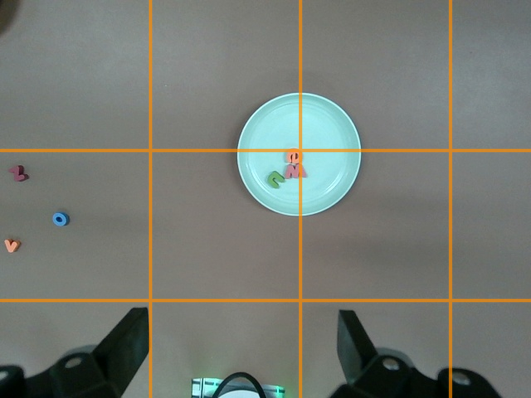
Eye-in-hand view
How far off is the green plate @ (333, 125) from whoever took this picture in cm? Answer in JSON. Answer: {"value_cm": 51.8}
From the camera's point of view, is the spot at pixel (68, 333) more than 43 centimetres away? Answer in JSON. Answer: {"value": true}
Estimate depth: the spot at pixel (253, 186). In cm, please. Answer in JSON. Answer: {"value_cm": 54.1}
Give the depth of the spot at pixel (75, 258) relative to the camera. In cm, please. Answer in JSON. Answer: {"value_cm": 60.5}
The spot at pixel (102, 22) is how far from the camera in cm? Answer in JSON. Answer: {"value_cm": 49.4}
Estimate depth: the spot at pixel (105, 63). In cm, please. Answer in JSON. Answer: {"value_cm": 51.0}
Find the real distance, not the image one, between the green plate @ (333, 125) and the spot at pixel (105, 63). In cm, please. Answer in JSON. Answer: {"value_cm": 37.8}
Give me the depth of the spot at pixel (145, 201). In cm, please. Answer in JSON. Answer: {"value_cm": 57.1}
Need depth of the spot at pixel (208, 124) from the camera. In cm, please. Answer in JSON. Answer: {"value_cm": 53.3}
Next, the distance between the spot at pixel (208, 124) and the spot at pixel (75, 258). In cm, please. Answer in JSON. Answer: {"value_cm": 36.3}
